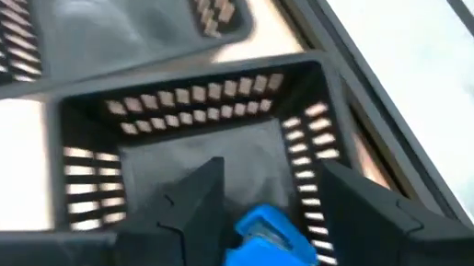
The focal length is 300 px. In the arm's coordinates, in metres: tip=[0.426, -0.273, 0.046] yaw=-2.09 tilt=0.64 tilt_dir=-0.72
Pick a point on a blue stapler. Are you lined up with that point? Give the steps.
Blue stapler: pixel (266, 237)
Going straight down, the gripper lands at: (250, 181)
Gap right in the picture ≈ 0.003 m
Gap up in the picture ≈ -0.026 m
Picture right, in the arm's axes = (cos(yaw), sin(yaw)) = (cos(-2.09), sin(-2.09)) = (-0.496, -0.868)
Picture up, in the arm's axes = (-sin(yaw), cos(yaw)) = (0.868, -0.496)
Move = gap right × picture right + gap up × picture up = 0.003 × (-0.496, -0.868) + (-0.026) × (0.868, -0.496) = (-0.024, 0.010) m
New position = tip + move = (0.426, -0.273) + (-0.024, 0.010) = (0.402, -0.263) m
Distance to move = √((-0.024)² + 0.010²) = 0.026 m
Lined up (within 0.02 m)? 0.026 ≥ 0.02, so no
